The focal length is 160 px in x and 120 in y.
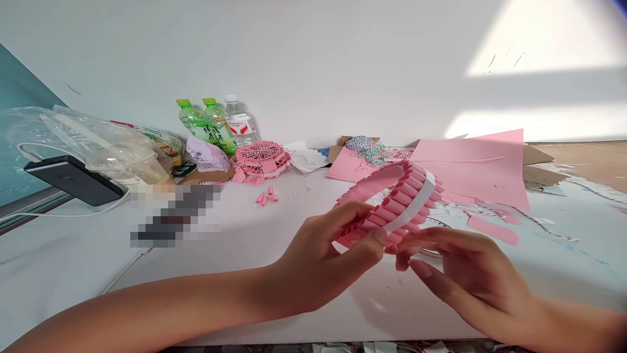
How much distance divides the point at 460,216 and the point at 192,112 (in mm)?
702

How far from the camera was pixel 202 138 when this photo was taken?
47.1cm

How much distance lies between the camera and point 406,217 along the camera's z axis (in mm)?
109

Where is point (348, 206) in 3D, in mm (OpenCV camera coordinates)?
(31, 29, 122)

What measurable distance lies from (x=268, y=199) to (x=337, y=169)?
0.673 ft

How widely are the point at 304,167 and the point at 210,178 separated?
252 millimetres

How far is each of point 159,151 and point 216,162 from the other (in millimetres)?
120

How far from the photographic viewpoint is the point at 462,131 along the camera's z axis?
0.540 m

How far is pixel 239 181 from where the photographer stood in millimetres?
395

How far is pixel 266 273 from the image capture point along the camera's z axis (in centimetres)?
11.5

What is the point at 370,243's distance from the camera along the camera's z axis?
9.7 centimetres

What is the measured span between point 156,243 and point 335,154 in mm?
477

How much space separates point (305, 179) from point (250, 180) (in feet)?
0.448

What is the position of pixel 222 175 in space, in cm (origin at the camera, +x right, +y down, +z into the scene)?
(-23.2, -1.0, 42.1)

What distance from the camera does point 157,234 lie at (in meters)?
0.274

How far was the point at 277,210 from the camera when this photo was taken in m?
0.308

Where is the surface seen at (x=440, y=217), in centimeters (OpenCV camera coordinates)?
(23.2, 9.1, 27.4)

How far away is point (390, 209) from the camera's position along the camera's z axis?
4.38 inches
